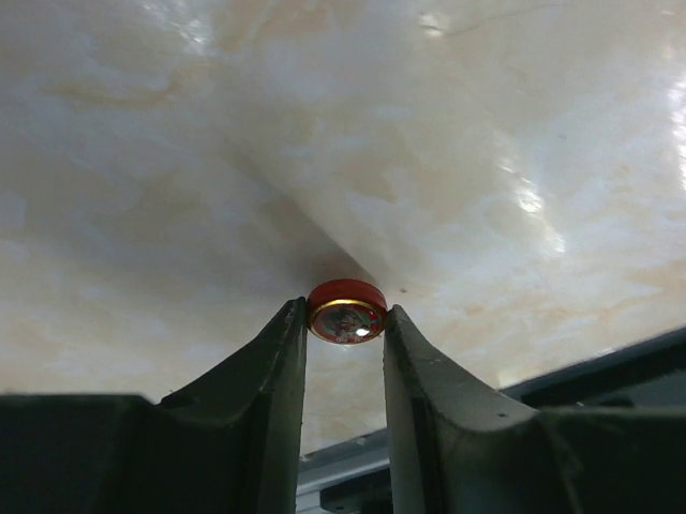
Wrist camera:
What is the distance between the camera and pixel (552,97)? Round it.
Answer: 0.11m.
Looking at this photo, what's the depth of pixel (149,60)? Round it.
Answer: 0.09m.
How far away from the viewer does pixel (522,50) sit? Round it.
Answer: 0.10m.
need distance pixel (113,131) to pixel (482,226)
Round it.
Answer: 0.10m.
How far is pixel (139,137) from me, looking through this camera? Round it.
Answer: 0.11m.
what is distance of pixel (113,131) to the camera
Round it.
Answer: 0.11m.
